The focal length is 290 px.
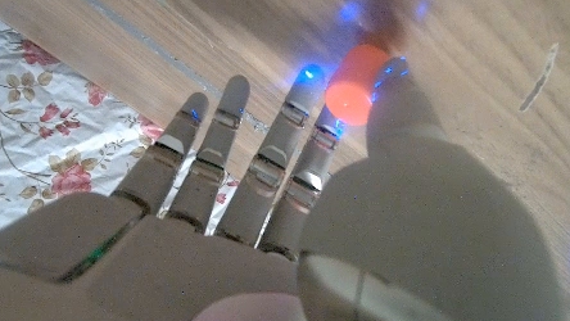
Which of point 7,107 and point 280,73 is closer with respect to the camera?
point 280,73

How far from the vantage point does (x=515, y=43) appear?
125mm

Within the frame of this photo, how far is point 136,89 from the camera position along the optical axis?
14.40 inches

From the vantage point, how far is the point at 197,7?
182 millimetres

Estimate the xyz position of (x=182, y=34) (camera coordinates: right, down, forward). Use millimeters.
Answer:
(-78, -89, 213)

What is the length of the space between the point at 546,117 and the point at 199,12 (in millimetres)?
193

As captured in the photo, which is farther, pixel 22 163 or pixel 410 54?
pixel 22 163

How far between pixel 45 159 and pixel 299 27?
1.486 ft

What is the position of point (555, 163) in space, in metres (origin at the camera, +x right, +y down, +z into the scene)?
(0.140, 0.002, 0.170)

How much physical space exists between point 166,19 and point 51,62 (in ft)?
1.171

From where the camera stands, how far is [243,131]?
0.327 metres

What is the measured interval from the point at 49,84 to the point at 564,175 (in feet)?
1.922

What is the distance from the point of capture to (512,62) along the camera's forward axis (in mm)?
131

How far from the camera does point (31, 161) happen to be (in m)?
0.394

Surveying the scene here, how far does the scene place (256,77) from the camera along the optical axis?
0.221m

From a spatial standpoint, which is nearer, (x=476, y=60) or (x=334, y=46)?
(x=476, y=60)

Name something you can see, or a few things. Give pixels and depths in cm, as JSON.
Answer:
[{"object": "cap", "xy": [361, 76], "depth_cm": 13.2}]

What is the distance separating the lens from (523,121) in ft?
0.508
